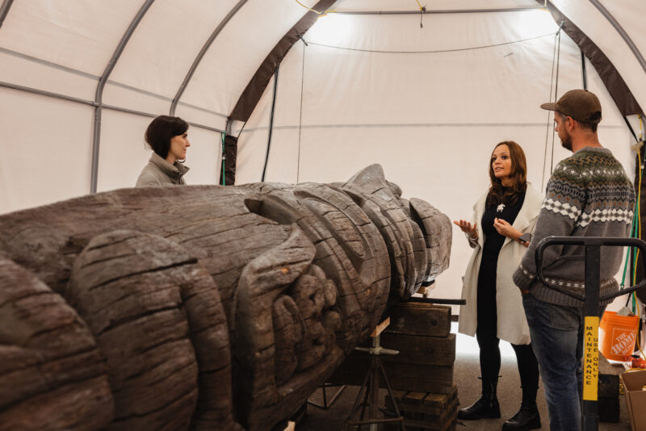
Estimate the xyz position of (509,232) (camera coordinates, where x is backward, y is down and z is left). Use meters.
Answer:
(-2.86, 0.09, -1.02)

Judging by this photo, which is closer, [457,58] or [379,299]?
[379,299]

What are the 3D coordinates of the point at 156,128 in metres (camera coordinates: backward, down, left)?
(-2.78, -0.46, 0.89)

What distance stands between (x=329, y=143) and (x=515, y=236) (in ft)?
11.8

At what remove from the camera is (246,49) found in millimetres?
5961

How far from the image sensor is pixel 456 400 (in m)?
3.08

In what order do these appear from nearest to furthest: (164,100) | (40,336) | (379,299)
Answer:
(40,336)
(379,299)
(164,100)

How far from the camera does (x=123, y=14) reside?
14.4 feet

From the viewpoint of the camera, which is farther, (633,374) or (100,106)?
(100,106)

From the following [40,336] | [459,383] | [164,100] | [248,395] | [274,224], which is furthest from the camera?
[164,100]

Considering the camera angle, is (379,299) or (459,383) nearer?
(379,299)

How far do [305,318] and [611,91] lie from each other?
528cm

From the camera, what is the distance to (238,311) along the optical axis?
1.23 meters

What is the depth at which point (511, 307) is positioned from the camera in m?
3.08

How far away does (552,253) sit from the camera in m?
2.11

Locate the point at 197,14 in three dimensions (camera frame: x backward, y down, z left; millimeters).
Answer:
(-5047, -1938, 1213)

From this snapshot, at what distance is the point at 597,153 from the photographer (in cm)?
211

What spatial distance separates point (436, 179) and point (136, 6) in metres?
3.49

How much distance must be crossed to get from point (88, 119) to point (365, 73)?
3.15m

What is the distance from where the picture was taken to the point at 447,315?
9.09 ft

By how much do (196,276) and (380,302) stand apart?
3.94 ft

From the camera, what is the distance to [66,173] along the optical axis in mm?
4289

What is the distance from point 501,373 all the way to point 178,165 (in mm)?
3092
